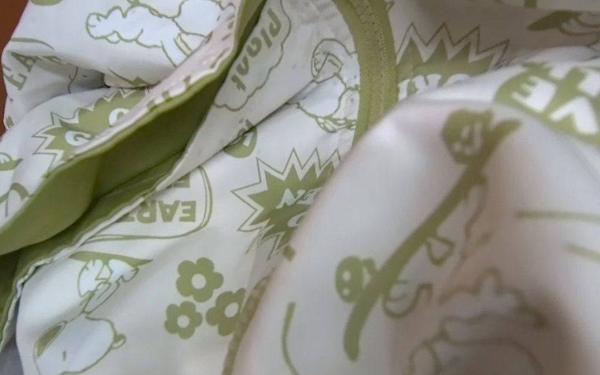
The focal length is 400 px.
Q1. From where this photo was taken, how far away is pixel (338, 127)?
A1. 6.6 in

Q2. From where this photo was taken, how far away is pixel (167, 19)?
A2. 6.8 in

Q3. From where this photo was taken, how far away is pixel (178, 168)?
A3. 6.1 in

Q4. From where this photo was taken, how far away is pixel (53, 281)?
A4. 5.7 in

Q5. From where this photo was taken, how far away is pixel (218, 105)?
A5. 5.9 in

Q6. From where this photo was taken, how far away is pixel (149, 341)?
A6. 5.2 in

